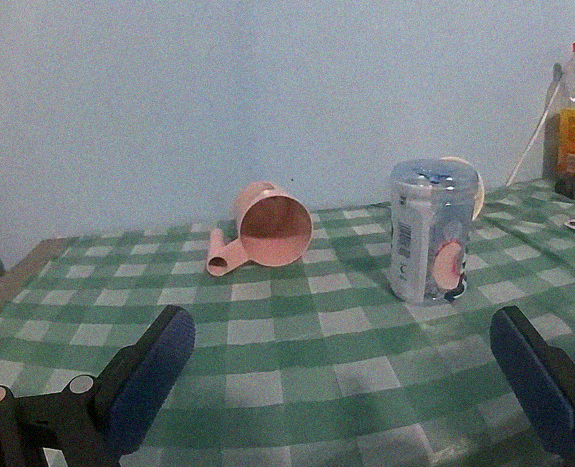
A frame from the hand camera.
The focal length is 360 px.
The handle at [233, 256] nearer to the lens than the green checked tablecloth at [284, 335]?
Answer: no
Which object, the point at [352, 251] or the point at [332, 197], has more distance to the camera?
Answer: The point at [332, 197] is further away.
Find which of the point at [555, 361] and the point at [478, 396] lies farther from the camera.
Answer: It would be the point at [478, 396].
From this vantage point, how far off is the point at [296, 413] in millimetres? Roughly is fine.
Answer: Estimated at 185 millimetres.
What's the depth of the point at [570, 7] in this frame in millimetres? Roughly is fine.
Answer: Close to 424 millimetres.
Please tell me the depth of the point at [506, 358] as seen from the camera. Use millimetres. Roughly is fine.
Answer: Depth: 88 millimetres.
